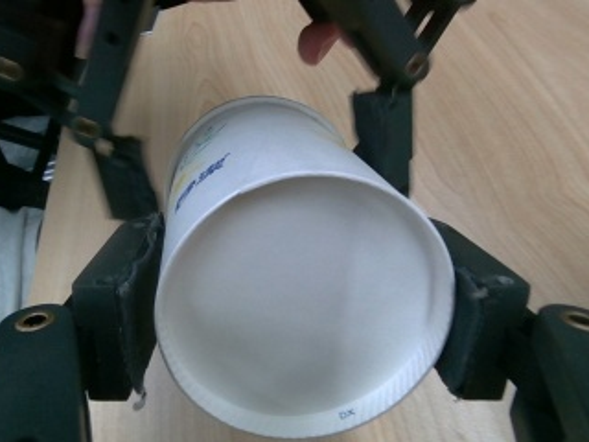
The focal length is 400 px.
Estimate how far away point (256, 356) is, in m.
0.075
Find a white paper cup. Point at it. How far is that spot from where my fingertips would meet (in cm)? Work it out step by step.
Where the fingertips would meet: pixel (279, 243), depth ≈ 11.2 cm
White paper cup: pixel (306, 280), depth ≈ 7.1 cm
Forward = object depth - fingertip depth = 7.1 - 11.2 = -4.1 cm
Right of the fingertips ≈ 0.2 cm
Down from the fingertips ≈ 0.4 cm
Total distance = sqrt(forward^2 + right^2 + down^2) = sqrt((-4.1)^2 + 0.2^2 + 0.4^2) = 4.1 cm
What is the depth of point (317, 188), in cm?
6.6
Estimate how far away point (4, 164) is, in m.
0.368
